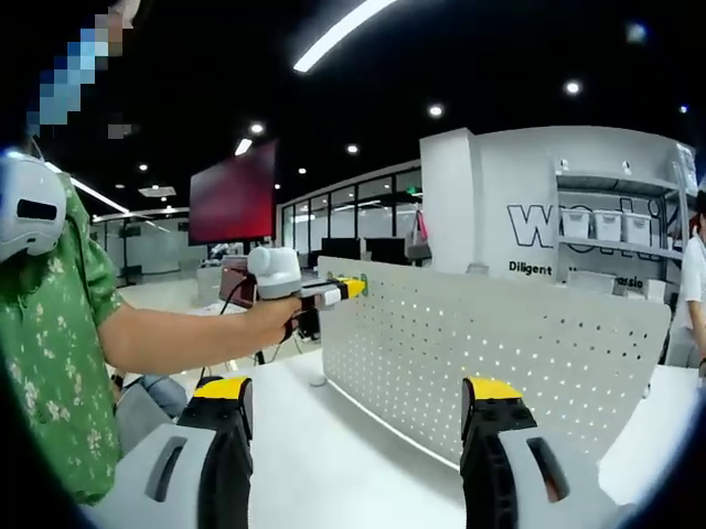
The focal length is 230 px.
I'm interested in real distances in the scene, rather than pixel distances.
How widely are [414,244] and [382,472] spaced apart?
8.694ft

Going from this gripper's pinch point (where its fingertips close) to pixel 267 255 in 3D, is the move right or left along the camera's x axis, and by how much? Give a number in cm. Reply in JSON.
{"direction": "left", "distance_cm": 13.2}

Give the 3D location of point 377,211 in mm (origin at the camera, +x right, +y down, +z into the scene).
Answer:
(415, -1202, 4417)

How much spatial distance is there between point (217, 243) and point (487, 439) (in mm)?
1011

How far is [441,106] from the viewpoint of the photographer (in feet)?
6.26

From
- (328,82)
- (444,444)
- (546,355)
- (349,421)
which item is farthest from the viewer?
(328,82)

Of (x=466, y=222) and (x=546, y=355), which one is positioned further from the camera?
(x=466, y=222)

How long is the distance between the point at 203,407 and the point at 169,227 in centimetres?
682.2

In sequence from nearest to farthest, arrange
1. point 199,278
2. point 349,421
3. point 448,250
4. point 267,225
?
point 349,421 < point 267,225 < point 448,250 < point 199,278

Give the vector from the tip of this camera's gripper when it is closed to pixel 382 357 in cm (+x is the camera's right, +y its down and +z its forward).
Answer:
(4.0, 11.4, 31.6)

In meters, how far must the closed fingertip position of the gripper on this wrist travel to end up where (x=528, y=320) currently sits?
0.22

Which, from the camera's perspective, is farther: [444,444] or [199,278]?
[199,278]

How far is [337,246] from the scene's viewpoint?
322.7cm

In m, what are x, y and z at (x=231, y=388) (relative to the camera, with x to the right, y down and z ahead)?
(-0.059, 0.055, 0.089)

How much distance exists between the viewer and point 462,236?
240.0cm

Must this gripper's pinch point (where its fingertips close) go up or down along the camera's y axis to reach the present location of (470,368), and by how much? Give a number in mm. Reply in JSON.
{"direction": "down", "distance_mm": 85}

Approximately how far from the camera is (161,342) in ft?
0.69

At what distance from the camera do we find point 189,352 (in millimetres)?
237

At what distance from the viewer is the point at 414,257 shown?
2735 millimetres

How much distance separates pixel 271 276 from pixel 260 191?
0.53 m

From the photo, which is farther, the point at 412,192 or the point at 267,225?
the point at 412,192

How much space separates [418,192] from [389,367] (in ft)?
12.14

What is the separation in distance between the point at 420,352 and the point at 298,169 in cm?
489.2

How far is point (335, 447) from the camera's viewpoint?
0.38m

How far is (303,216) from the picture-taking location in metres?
5.93

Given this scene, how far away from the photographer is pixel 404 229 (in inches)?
156.51

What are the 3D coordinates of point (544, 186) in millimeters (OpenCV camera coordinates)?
(2002, -919, 1757)
